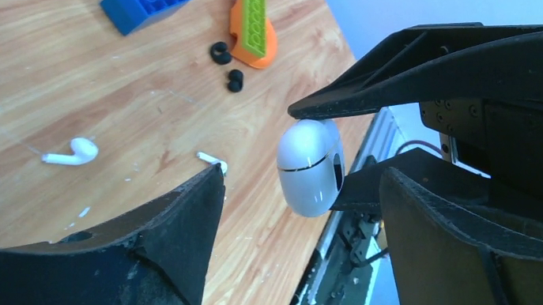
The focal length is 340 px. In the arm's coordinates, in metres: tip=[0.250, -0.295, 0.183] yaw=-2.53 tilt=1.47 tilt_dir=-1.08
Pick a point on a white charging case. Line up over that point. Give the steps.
White charging case: at (310, 176)
Going straight down, the gripper lands at: (301, 171)
Error right in the image ≈ 0.003 m
Error up in the image ≈ -0.002 m
Image right, in the arm's axes = (cos(yaw), sin(yaw)) = (cos(-2.53), sin(-2.53)) = (-0.819, -0.574)
Image up, in the arm's axes = (-sin(yaw), cos(yaw)) = (0.574, -0.819)
Move = error right * image right + error up * image up = 0.003 * (-0.819, -0.574) + (-0.002) * (0.574, -0.819) = (-0.004, 0.000) m
New position = tip + move = (0.250, -0.295) + (-0.004, 0.000) = (0.246, -0.295) m
Length of the move = sqrt((-0.004)^2 + 0.000^2) = 0.004 m
Lined up to begin with (within 0.02 m)? 0.004 < 0.02, so yes
